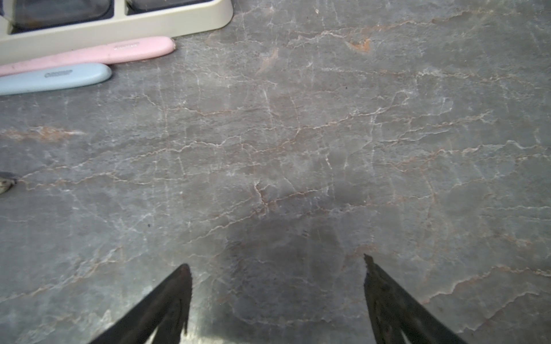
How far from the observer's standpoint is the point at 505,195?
0.447ft

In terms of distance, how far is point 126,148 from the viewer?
0.136 metres

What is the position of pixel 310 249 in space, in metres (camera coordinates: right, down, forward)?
(0.022, 0.050, 0.125)

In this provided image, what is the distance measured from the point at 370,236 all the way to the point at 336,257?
0.027 m

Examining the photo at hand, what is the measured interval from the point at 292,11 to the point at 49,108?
19.9 cm

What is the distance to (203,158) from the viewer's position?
0.136 metres

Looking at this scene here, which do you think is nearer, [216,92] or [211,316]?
[211,316]

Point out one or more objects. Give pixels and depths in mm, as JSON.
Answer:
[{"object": "bench", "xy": [298, 133], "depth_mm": 142}]

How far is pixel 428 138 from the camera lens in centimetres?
14.4

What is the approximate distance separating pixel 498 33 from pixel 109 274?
34.5 cm

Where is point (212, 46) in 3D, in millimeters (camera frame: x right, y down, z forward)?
(-52, -91, 155)

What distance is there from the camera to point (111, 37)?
0.142 metres

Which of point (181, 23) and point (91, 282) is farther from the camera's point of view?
point (181, 23)

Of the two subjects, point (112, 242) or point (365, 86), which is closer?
point (112, 242)

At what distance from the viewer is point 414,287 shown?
12.2cm

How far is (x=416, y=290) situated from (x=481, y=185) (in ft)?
0.281

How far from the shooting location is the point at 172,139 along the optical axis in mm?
138

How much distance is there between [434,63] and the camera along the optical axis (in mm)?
158
